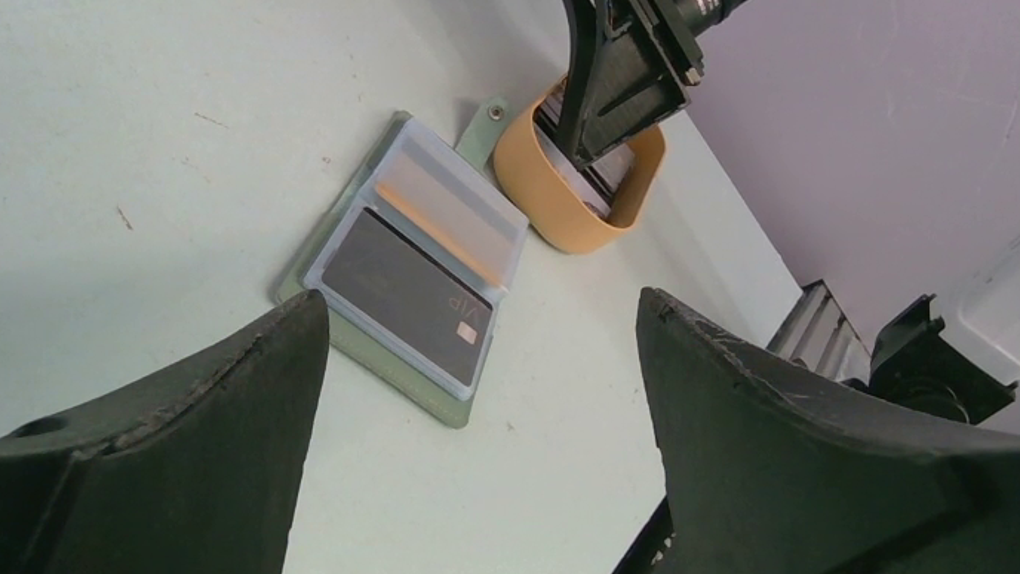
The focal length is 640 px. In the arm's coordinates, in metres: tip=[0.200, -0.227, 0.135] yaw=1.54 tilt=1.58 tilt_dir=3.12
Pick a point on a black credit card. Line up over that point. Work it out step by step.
Black credit card: at (381, 273)
Where the gripper would land: (247, 460)
Offset right in the picture ~ 0.036 m
Offset up in the picture ~ 0.091 m
Picture right, in the arm's axes = (cos(yaw), sin(yaw)) = (cos(1.54), sin(1.54)) = (0.031, 1.000)
Picture up, in the arm's axes = (-sin(yaw), cos(yaw)) = (-1.000, 0.031)
Move = offset right * picture right + offset up * picture up = 0.036 * (0.031, 1.000) + 0.091 * (-1.000, 0.031) = (-0.090, 0.039) m
Target = tip + move = (0.200, -0.227) + (-0.090, 0.039) = (0.110, -0.188) m
Distance to move = sqrt((-0.090)**2 + 0.039**2) = 0.098 m
Already lined up (within 0.02 m)? 0.098 >= 0.02, so no
